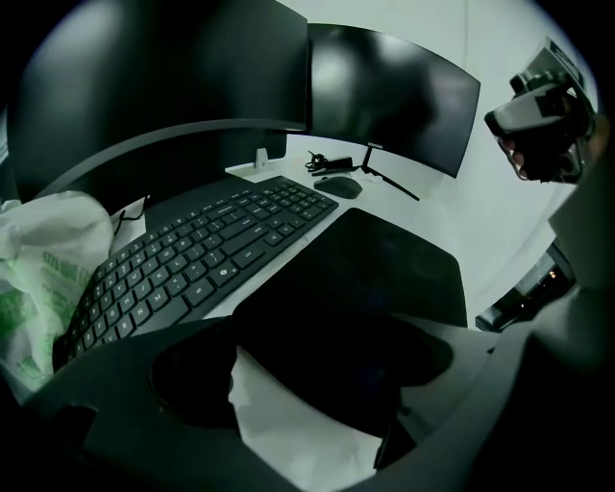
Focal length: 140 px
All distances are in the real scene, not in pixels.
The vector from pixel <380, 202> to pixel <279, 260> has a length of 27 centimetres.
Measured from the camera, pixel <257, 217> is 17 centimetres away.
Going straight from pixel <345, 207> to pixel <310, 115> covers 32 centimetres.
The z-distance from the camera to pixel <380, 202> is 30 centimetres.
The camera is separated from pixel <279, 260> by 14 centimetres.
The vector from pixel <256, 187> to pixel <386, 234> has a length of 21 centimetres.
